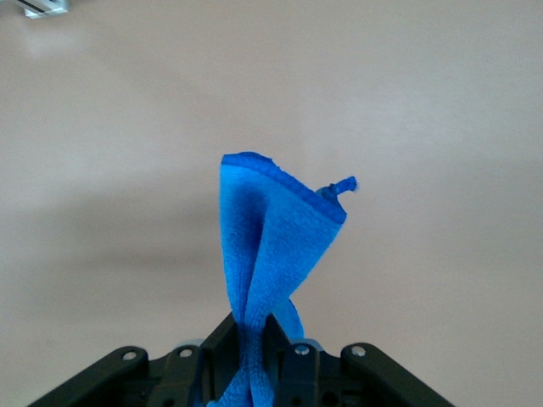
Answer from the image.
Estimate the real-world distance between the spot at x=0, y=283 and the spot at x=469, y=231. Use meters. Straight line: 0.942m.
Where in the image can you see the towel? It may not be in the frame, in which case answer skip. x=267, y=289
